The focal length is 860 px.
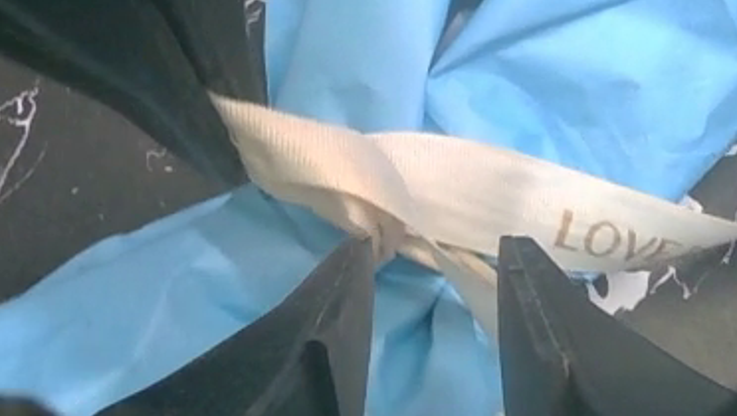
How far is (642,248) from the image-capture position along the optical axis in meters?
0.21

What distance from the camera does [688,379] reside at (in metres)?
0.08

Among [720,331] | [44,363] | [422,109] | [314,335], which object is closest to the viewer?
[314,335]

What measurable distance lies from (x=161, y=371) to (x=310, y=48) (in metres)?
0.08

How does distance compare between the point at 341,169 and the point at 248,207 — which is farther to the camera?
the point at 248,207

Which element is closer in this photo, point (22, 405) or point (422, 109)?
point (22, 405)

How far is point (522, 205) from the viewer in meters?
0.20

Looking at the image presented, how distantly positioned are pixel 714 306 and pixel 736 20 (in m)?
0.09

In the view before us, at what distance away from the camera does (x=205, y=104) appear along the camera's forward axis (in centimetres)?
15.7

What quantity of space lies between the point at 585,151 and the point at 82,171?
0.521 feet

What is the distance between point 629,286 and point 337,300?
0.526ft

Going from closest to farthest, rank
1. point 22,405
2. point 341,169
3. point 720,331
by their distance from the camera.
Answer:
point 22,405 → point 341,169 → point 720,331

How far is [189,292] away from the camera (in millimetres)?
182

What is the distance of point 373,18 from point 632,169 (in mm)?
75

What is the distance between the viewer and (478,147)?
198 mm

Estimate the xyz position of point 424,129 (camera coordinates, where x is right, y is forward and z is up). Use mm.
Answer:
(14, 203, 19)

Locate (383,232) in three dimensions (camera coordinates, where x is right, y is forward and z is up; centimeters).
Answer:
(0.3, 16.5, -0.4)

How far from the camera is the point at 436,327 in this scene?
0.620 ft

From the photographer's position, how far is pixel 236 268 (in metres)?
0.18

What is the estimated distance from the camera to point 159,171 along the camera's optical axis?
0.28 m

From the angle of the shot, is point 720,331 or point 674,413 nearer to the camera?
point 674,413

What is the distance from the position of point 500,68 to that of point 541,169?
0.087 feet

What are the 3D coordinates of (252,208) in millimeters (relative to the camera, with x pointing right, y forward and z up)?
(-25, 193, 0)
